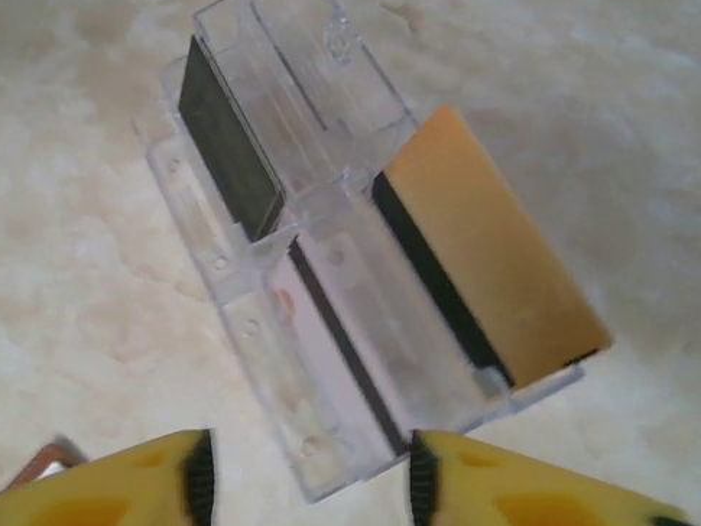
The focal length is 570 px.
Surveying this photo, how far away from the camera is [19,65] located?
319 millimetres

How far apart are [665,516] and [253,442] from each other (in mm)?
215

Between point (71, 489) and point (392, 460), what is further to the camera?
point (392, 460)

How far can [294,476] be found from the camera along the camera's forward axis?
25.5cm

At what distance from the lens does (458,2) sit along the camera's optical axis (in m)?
0.32

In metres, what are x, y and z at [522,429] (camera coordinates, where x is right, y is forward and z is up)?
(0.076, 0.259, -0.074)

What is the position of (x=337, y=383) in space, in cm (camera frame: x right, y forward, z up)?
(-0.5, 21.8, -4.6)

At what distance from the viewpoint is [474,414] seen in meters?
0.19

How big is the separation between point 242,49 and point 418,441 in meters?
0.19

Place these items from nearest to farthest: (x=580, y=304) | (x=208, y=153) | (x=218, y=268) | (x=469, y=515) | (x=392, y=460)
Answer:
1. (x=469, y=515)
2. (x=580, y=304)
3. (x=392, y=460)
4. (x=208, y=153)
5. (x=218, y=268)

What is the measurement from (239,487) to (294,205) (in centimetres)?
13.2

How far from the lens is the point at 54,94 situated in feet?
1.03

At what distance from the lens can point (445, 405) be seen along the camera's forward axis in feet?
0.63

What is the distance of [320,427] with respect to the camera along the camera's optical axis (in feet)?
0.85

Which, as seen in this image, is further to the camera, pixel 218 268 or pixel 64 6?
pixel 64 6

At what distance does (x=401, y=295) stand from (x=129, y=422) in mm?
150

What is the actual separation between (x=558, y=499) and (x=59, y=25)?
1.206 feet

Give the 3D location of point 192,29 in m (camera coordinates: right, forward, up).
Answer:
(-0.092, 0.322, 0.137)

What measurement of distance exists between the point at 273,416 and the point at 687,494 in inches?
7.05

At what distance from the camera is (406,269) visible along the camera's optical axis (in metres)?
0.20

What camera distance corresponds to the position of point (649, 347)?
268 mm

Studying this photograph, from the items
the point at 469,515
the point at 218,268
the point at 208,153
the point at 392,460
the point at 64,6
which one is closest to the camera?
the point at 469,515

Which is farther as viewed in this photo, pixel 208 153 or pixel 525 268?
pixel 208 153
